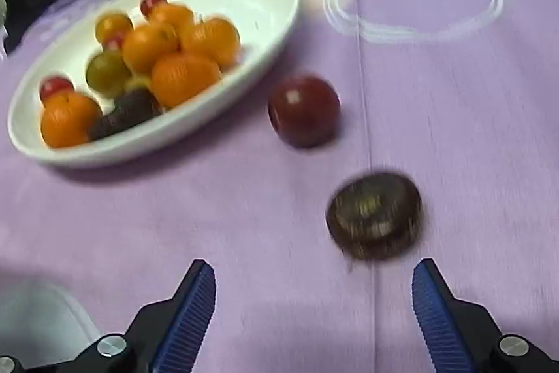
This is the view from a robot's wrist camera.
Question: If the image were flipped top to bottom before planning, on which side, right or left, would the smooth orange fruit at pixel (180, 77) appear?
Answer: left

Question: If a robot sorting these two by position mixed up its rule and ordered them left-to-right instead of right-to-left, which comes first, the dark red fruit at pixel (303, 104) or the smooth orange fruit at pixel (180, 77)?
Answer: the smooth orange fruit

